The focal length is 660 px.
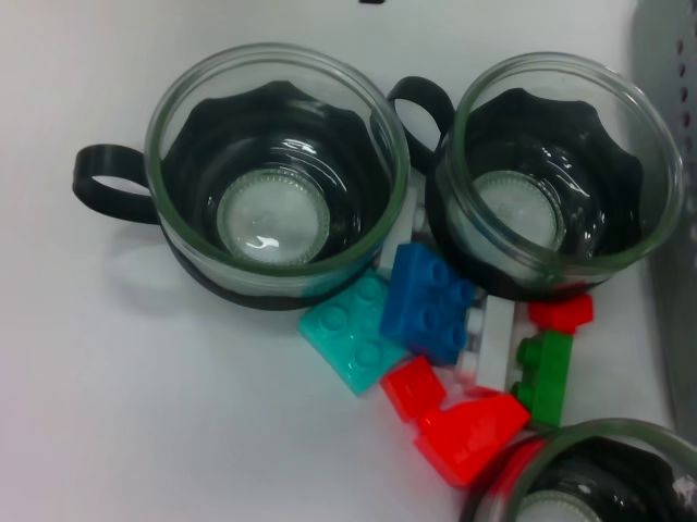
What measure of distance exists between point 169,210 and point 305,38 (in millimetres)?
113

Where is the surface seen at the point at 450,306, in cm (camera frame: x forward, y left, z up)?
(22.0, -3.2, -1.4)

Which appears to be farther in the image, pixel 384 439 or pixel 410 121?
pixel 410 121

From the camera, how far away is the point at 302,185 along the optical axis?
0.770ft

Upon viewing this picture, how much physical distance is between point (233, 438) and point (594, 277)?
121 mm

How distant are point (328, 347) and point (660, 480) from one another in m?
0.10

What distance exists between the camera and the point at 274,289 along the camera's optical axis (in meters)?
0.20

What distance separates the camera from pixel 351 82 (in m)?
0.20

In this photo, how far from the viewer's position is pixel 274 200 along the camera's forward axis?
23.4 cm

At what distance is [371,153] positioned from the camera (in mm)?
210

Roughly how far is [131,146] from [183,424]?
0.10 metres

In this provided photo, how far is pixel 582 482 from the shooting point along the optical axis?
8.19 inches

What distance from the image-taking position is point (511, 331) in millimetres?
224

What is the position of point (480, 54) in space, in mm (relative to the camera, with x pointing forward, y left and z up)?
(273, -52, 86)

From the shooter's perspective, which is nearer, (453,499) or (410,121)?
(453,499)

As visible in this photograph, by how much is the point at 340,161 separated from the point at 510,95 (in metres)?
0.06

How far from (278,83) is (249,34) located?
6.6cm

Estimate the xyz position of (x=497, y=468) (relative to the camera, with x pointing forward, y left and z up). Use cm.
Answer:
(19.5, -4.2, -6.0)

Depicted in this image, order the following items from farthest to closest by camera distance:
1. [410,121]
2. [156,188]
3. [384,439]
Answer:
[410,121] > [384,439] > [156,188]

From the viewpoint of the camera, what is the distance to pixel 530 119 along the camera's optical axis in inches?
9.22

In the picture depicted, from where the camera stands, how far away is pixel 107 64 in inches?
9.63

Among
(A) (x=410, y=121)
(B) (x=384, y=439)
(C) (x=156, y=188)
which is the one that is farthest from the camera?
(A) (x=410, y=121)

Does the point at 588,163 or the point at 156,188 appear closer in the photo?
the point at 156,188
